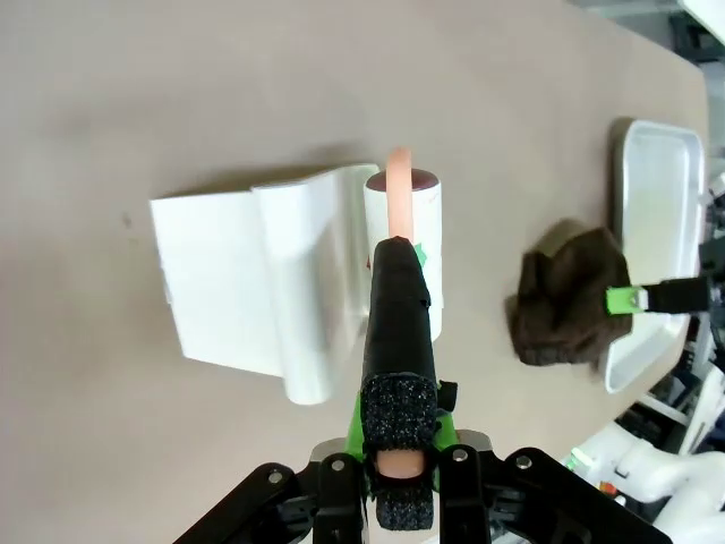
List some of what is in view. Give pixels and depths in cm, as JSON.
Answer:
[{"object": "roller", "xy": [406, 227], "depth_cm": 17.8}]

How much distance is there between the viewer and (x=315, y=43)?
0.236 metres

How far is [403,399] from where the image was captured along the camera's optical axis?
0.098 meters

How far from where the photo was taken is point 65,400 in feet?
0.721

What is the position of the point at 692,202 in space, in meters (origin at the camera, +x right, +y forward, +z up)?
(0.548, 0.518, 0.126)

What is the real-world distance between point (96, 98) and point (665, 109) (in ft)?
2.159

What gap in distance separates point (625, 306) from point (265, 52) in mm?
359

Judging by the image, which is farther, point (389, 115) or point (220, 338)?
point (389, 115)

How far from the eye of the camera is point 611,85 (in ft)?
1.228

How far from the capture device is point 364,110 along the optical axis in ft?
0.865

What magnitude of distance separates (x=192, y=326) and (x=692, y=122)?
0.767m

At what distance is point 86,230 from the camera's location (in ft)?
0.673

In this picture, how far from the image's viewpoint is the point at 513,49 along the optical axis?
303 millimetres

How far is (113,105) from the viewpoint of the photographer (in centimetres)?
19.4

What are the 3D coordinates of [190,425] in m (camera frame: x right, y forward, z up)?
(-0.124, 0.266, -0.106)

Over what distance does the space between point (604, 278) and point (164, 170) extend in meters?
0.373

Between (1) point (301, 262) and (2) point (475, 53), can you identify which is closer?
(1) point (301, 262)

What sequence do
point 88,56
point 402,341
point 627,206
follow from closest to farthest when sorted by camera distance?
point 402,341
point 88,56
point 627,206
